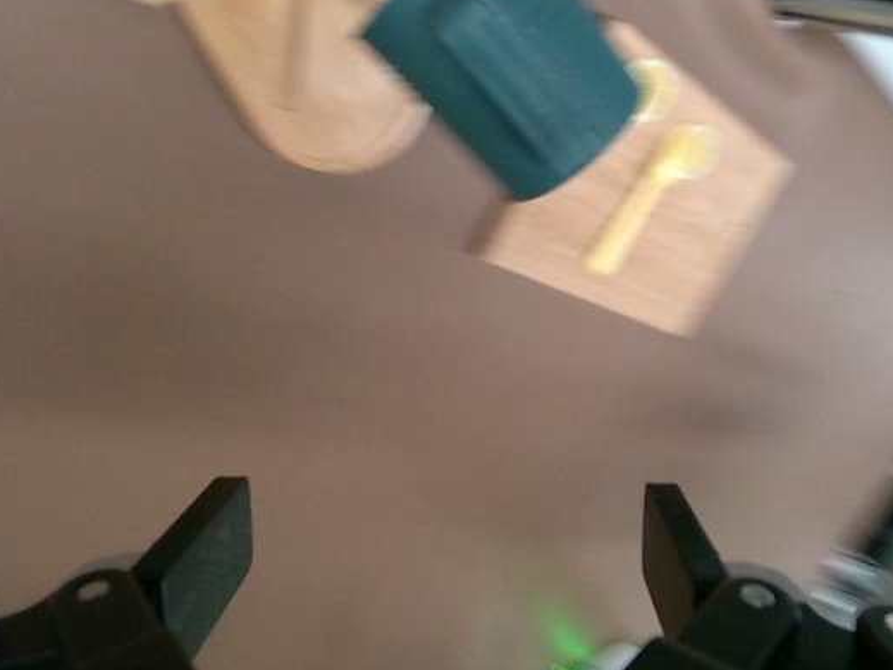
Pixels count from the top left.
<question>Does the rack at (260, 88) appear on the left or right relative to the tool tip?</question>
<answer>left</answer>
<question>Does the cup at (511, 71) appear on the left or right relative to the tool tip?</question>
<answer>right</answer>
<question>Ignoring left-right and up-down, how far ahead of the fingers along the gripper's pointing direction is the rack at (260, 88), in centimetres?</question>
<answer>30.9</answer>
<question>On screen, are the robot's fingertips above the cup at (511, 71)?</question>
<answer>no</answer>
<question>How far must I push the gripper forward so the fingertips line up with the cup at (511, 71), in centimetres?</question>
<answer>8.1</answer>
